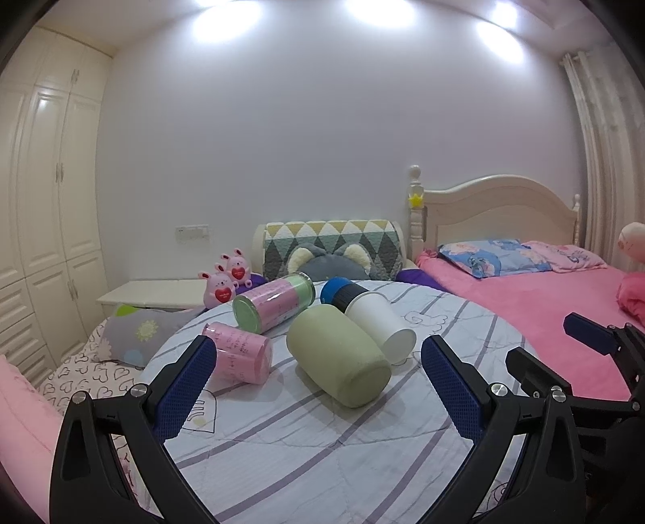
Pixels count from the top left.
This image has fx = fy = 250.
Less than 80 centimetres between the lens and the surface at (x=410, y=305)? yes
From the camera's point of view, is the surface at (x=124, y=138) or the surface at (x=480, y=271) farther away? surface at (x=124, y=138)
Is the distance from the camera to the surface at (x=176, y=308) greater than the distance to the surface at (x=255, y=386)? yes
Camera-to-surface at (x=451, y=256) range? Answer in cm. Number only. 112.4
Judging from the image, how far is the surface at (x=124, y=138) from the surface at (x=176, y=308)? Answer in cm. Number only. 124.0
